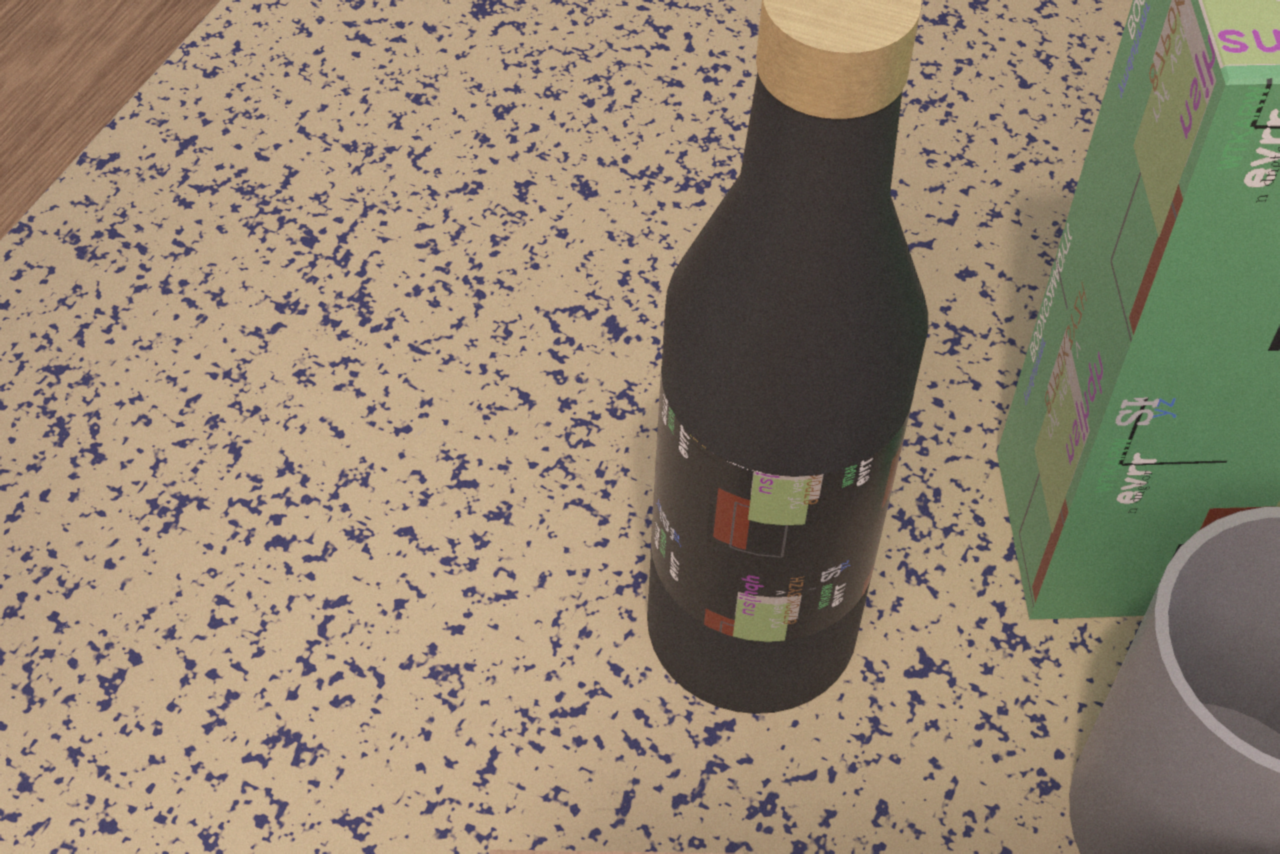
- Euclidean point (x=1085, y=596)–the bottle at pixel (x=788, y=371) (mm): 169
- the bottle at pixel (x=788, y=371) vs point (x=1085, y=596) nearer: bottle at pixel (x=788, y=371)
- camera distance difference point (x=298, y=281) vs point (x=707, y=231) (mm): 198
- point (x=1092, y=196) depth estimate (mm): 485
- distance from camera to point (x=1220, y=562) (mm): 479
